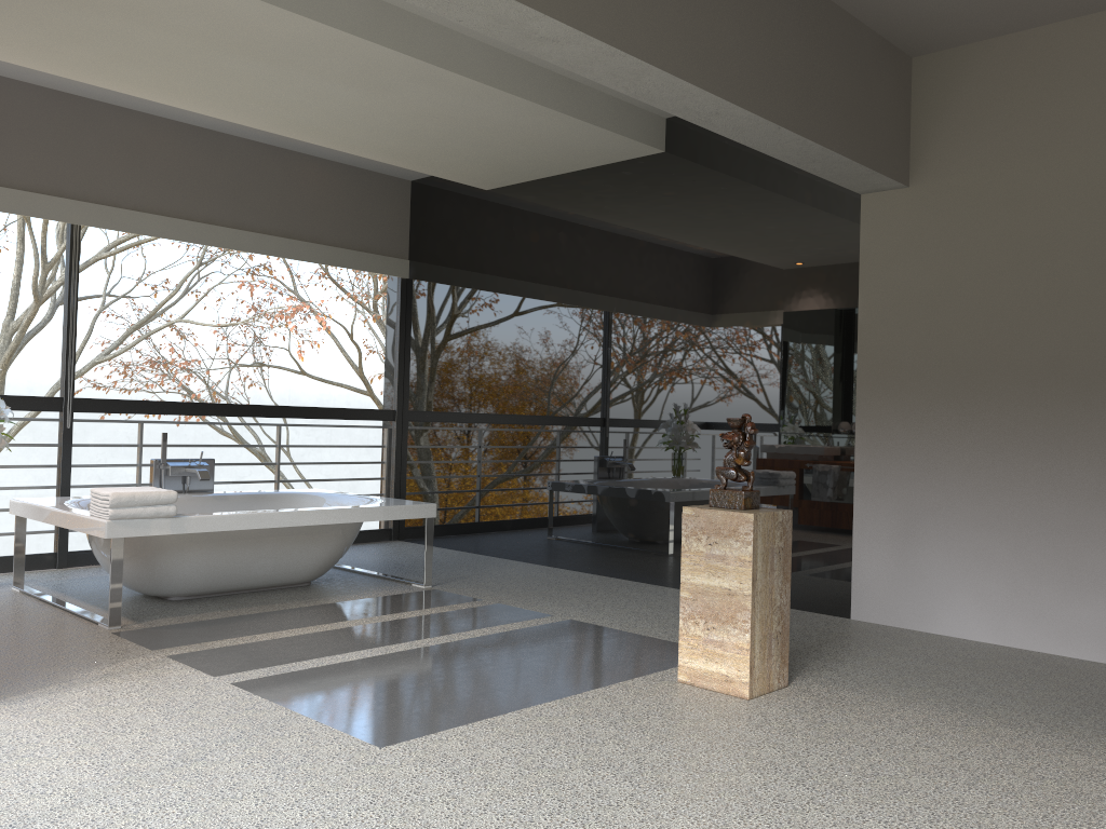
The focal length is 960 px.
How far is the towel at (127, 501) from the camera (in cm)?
460.9
